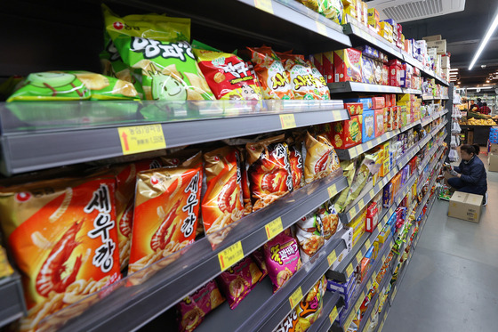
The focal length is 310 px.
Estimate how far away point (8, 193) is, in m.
0.42
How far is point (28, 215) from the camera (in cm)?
43.0
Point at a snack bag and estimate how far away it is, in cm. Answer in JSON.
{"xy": [165, 209], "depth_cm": 56.0}
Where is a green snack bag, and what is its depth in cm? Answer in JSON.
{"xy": [159, 54], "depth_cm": 58.0}
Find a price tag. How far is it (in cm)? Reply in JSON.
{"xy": [141, 138], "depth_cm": 46.5}
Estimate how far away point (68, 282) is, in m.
0.46
